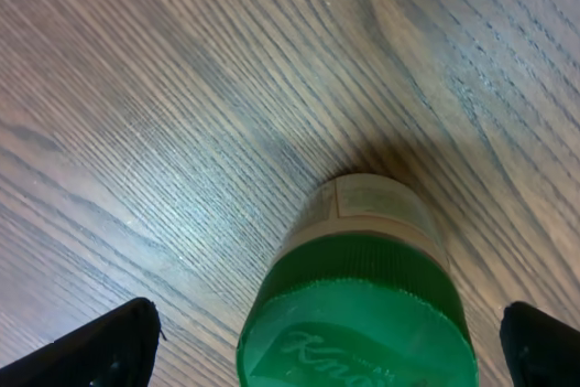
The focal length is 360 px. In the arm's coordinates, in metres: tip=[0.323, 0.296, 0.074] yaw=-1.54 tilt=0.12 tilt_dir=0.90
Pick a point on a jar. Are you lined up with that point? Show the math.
Jar: at (354, 288)
Spot straight below the gripper: (331, 318)
Gap right in the picture ≈ 0.006 m
Gap up in the picture ≈ 0.015 m
Picture right, in the arm's axes = (cos(yaw), sin(yaw)) = (cos(-1.54), sin(-1.54)) = (0.031, -1.000)
Picture up, in the arm's axes = (-sin(yaw), cos(yaw)) = (1.000, 0.031)
Move = gap right × picture right + gap up × picture up = 0.006 × (0.031, -1.000) + 0.015 × (1.000, 0.031) = (0.015, -0.006) m
New position = tip + move = (0.323, 0.296) + (0.015, -0.006) = (0.338, 0.290) m
Distance to move = √(0.015² + (-0.006)²) = 0.016 m
Lined up (within 0.02 m)? 0.016 < 0.02, so yes
